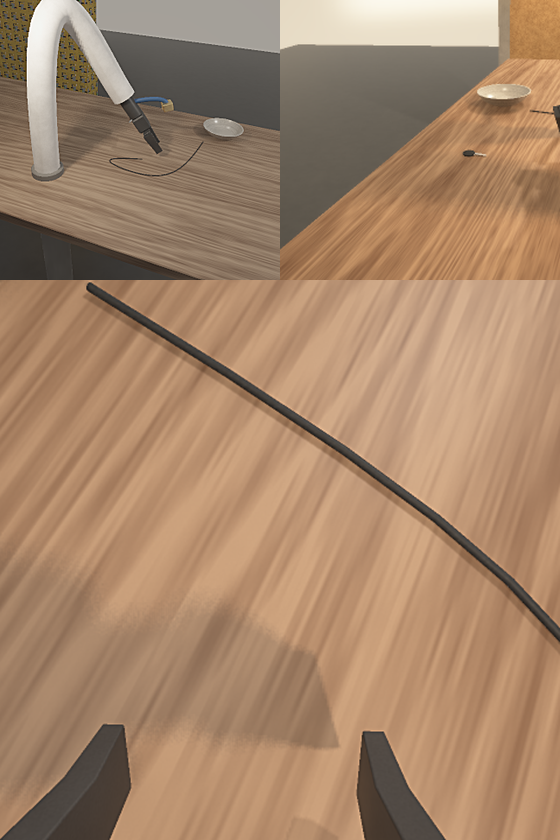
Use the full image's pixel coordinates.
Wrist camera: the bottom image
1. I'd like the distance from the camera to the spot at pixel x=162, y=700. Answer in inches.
Roughly 5.4 in.
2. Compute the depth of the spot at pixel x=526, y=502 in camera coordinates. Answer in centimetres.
Roughly 17.3 cm.
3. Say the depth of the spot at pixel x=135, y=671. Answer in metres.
Roughly 0.139 m.
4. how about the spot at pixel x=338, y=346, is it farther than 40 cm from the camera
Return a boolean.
False
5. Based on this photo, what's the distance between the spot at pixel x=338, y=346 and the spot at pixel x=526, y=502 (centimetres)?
Roughly 9.7 cm.
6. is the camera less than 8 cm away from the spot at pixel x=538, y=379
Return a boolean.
False
